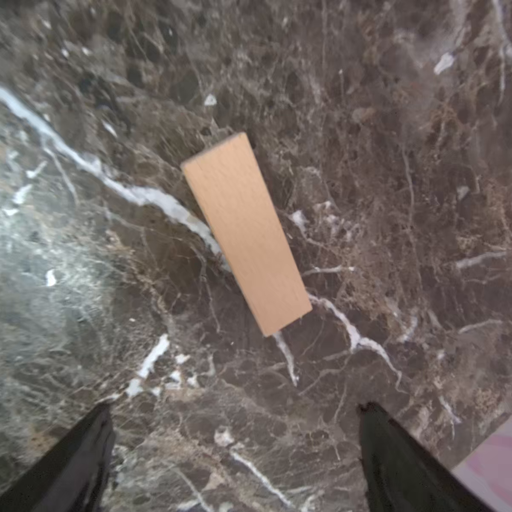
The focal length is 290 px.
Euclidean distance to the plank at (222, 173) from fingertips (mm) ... 86
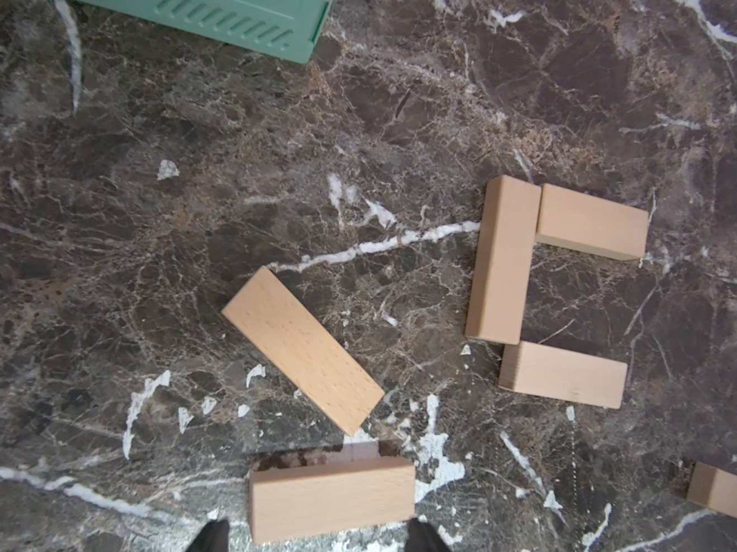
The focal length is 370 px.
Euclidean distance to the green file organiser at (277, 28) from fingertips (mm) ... 196
